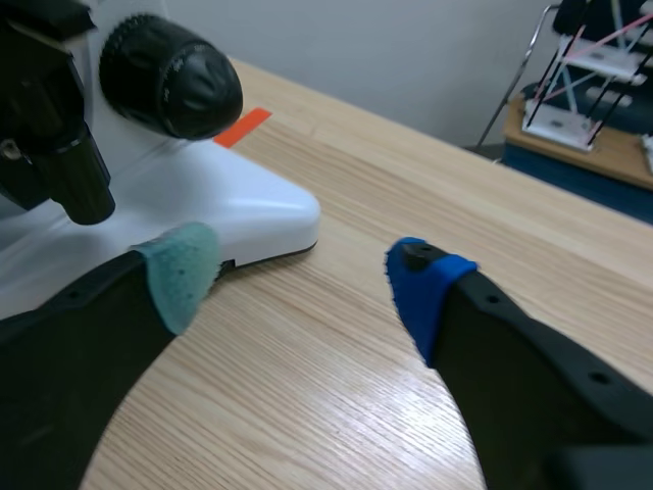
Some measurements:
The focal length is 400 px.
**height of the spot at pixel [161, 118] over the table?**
12.2 centimeters.

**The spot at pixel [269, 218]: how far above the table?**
4.5 centimeters.

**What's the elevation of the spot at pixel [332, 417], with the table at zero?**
0.0 centimeters.

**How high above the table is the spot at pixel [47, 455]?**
14.7 centimeters.

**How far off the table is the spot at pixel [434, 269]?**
15.5 centimeters.

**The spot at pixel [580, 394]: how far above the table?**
17.8 centimeters.

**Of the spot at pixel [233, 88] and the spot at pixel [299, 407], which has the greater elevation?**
The spot at pixel [233, 88].

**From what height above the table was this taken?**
24.0 centimeters.

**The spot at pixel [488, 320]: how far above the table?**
16.4 centimeters.

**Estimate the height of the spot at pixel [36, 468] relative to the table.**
14.8 centimeters.

